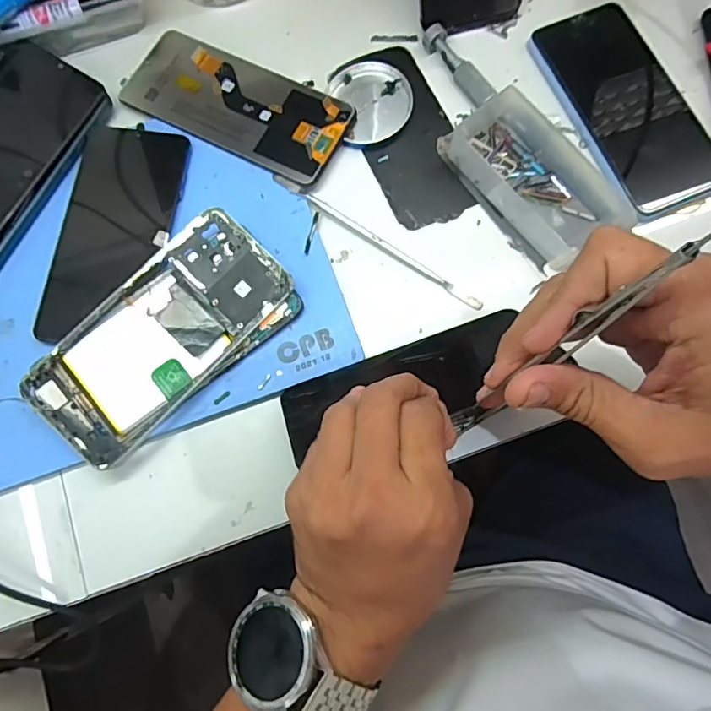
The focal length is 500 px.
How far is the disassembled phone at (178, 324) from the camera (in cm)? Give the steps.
Edge pixels: (55, 429), (265, 249)
True span parallel to the image plane ≈ 17.1 cm
Span in the image = √((265 − 55)² + (429 − 249)²) = 277 px
Depth = focal length × true span ÷ span in the image = 500 × 17.1 ÷ 277 = 30.9 cm
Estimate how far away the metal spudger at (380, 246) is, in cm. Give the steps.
Edge pixels: (273, 177), (482, 308)
True span parallel to the image plane ≈ 17.0 cm
Span in the image = √((482 − 273)² + (308 − 177)²) = 247 px
Depth = focal length × true span ÷ span in the image = 500 × 17.0 ÷ 247 = 34.4 cm
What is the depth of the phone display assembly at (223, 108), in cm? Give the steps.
Edge pixels: (141, 62), (335, 152)
True span parallel to the image plane ≈ 15.6 cm
Span in the image = √((335 − 141)² + (152 − 62)²) = 214 px
Depth = focal length × true span ÷ span in the image = 500 × 15.6 ÷ 214 = 36.4 cm
